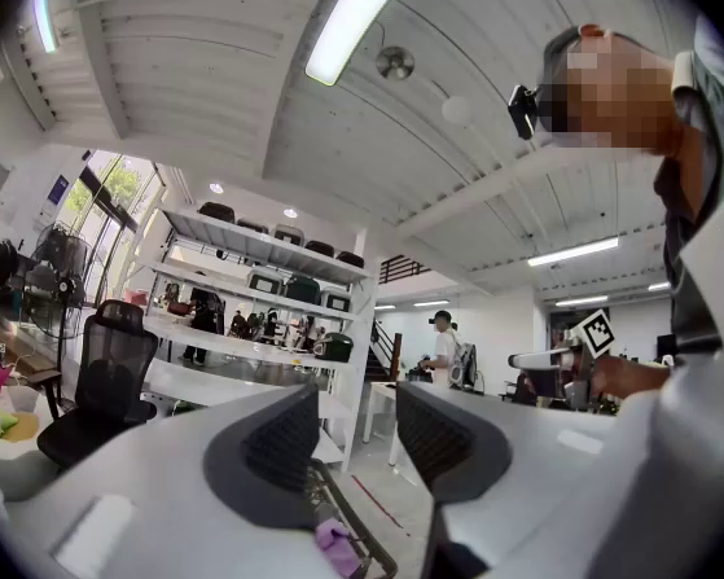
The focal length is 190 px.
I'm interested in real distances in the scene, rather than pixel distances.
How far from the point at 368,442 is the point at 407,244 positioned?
274.1 cm

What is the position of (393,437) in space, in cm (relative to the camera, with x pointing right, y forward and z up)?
(41.3, 215.9, -192.1)

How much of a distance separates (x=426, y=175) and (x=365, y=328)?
1.645 m

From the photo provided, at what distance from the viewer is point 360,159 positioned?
5.678 feet

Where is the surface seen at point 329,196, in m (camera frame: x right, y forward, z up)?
(-0.396, 2.257, 1.157)

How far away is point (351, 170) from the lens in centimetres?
187.7

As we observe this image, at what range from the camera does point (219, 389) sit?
1.230 m

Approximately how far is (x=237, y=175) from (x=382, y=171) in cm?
156.1

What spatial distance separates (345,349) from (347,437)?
0.786m

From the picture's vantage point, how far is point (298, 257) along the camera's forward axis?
1610 mm

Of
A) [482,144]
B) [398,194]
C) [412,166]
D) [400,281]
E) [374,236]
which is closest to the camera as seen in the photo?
[482,144]

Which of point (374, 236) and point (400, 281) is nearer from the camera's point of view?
point (374, 236)

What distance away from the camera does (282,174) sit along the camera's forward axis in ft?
6.478

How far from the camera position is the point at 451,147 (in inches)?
54.86

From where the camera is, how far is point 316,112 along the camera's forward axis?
1.250m

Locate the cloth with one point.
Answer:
[333,545]

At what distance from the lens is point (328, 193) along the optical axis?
7.384ft

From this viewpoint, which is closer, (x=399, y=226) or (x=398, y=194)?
(x=398, y=194)
